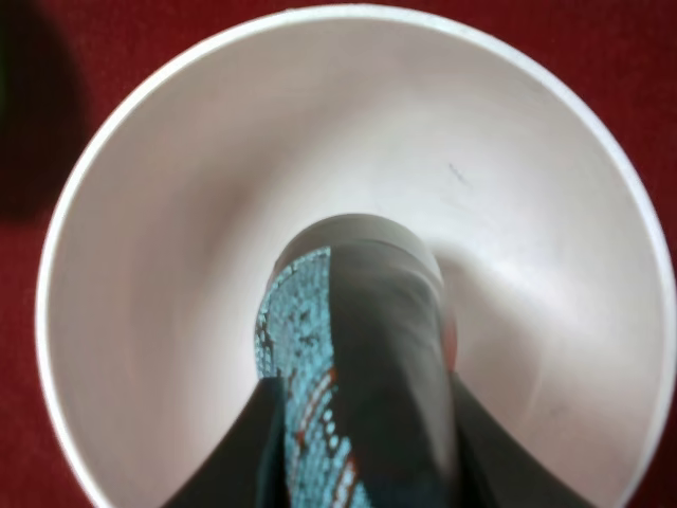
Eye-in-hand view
Q: i need the depth for the surface at (x=306, y=131)
Answer in inches.
A: ~8 inches
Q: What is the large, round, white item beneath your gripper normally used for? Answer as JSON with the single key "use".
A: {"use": "holding food"}
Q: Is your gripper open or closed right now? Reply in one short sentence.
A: It looks closed around the cylindrical object between its fingers.
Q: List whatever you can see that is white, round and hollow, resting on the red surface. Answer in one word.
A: Bowl
Q: Verify: the surface at (x=18, y=43) has smaller depth from the camera than the bowl located at (x=158, y=264). (Y/N)
A: N
Q: depth check: the surface at (x=185, y=417) vs the surface at (x=199, y=105), which is farther
A: the surface at (x=185, y=417)
